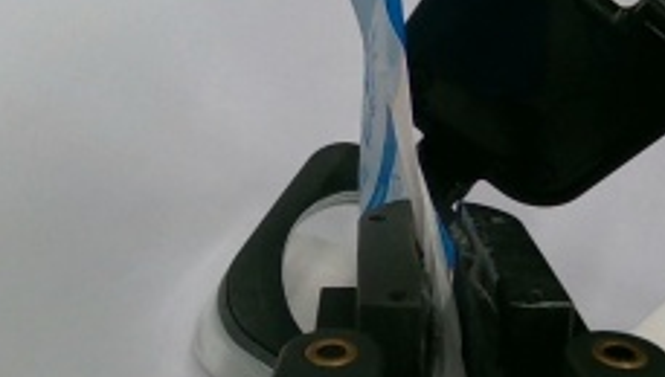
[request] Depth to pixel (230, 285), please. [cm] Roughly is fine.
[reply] 17 cm
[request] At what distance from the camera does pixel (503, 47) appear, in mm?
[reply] 173 mm
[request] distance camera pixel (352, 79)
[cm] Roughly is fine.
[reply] 32 cm
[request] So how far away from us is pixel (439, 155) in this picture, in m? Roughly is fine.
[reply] 0.20 m
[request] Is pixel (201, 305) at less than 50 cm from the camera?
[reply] Yes
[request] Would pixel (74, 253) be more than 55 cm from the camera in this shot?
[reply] No
